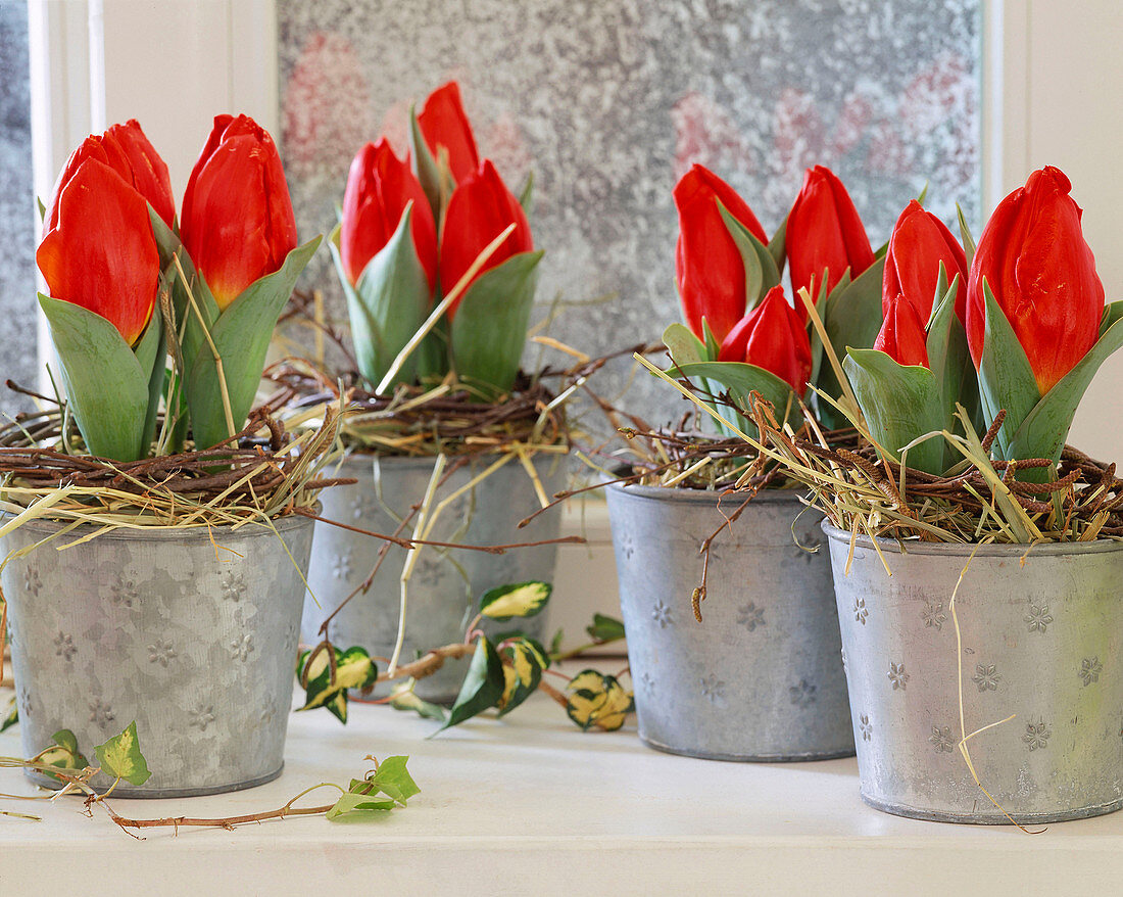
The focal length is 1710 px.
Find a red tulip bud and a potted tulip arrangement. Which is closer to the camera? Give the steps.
Red tulip bud: at (1039, 277), depth ≈ 57.9 cm
Potted tulip arrangement: at (434, 396), depth ≈ 74.0 cm
Comparison: 57.9 < 74.0
Answer: red tulip bud
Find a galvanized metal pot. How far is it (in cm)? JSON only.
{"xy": [739, 631], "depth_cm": 66.0}
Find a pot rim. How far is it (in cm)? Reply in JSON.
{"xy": [697, 493], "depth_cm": 65.7}
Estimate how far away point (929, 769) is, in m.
0.591
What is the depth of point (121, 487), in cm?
61.1
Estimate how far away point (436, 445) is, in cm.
74.5
